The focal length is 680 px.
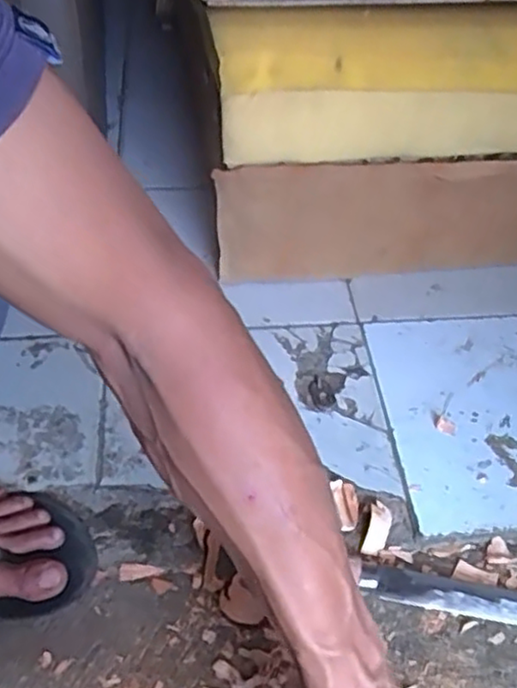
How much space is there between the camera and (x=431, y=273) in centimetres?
86.0

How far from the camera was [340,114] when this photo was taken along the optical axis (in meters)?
0.699

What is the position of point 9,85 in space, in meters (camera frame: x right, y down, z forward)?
(-0.084, -0.088, 0.248)

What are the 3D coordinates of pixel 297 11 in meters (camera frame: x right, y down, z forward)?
(0.038, -0.306, 0.648)

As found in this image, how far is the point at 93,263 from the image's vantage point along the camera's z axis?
0.277 m

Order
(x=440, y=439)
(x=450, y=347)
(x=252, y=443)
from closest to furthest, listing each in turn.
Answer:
(x=252, y=443) < (x=440, y=439) < (x=450, y=347)

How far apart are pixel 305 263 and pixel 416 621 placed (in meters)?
0.438

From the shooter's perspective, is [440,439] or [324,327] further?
[324,327]

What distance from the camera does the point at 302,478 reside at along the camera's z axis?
33.3 centimetres

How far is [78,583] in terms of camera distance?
58.6cm

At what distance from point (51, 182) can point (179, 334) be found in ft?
0.261

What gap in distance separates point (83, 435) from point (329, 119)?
0.404 m

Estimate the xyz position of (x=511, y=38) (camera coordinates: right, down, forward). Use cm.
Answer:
(25.6, -30.5, 68.1)

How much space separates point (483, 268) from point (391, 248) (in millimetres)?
131

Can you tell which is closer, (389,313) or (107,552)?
(107,552)

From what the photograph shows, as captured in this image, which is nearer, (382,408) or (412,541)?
(412,541)

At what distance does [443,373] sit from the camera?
29.84 inches

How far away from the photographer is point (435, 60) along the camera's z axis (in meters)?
0.689

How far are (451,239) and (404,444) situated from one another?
0.938 ft

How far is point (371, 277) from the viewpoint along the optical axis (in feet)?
2.826

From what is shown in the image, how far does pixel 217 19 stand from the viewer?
0.654 meters

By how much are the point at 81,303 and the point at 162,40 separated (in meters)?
1.151

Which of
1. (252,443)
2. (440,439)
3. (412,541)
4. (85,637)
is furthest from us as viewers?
(440,439)
